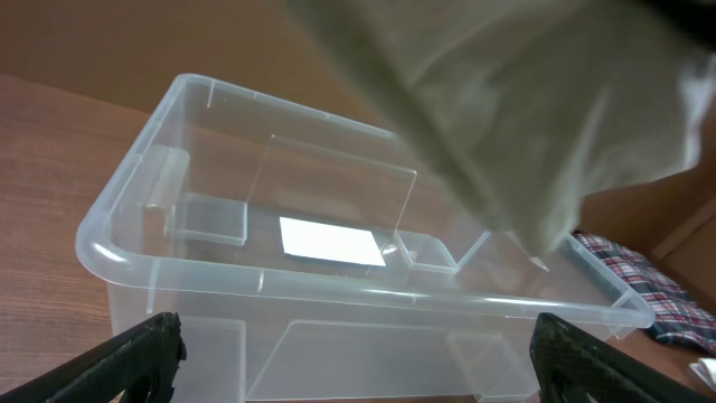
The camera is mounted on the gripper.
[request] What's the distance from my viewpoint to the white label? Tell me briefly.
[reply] 42.6 centimeters from the camera.
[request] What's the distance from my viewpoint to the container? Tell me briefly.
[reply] 14.4 centimeters from the camera.
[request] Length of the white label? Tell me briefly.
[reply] About 12.1 centimeters.
